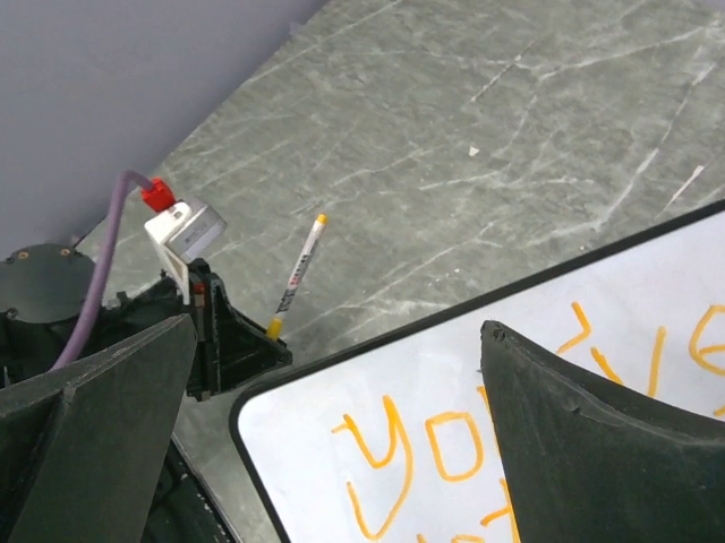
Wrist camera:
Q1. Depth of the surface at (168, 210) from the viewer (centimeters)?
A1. Roughly 35.7 centimeters from the viewpoint.

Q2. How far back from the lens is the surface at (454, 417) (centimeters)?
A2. The camera is 28.8 centimeters from the surface at (454, 417).

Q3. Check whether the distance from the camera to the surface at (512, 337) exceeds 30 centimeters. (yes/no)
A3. no

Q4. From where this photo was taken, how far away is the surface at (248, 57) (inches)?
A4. Its depth is about 26.8 inches.

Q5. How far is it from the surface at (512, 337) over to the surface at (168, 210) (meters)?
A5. Somewhere around 0.299 meters.

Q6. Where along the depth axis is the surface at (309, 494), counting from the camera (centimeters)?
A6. Its depth is about 30.0 centimeters.

